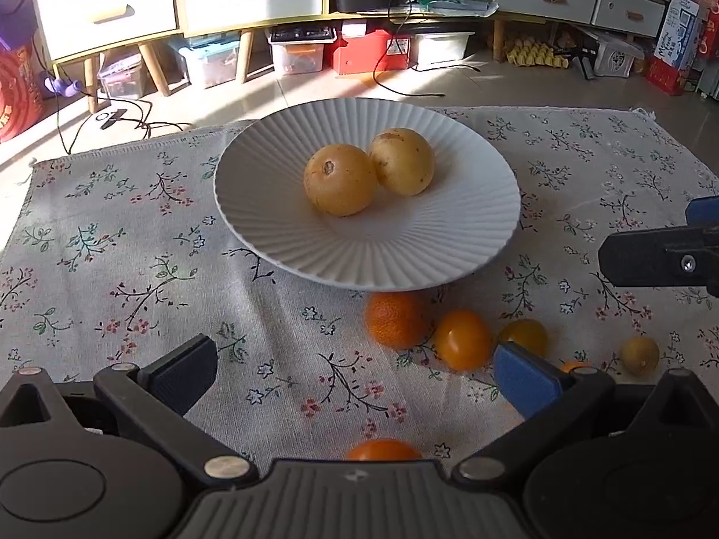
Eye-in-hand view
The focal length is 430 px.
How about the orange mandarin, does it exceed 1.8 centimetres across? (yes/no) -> yes
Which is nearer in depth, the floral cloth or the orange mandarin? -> orange mandarin
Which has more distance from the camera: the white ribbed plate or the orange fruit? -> white ribbed plate
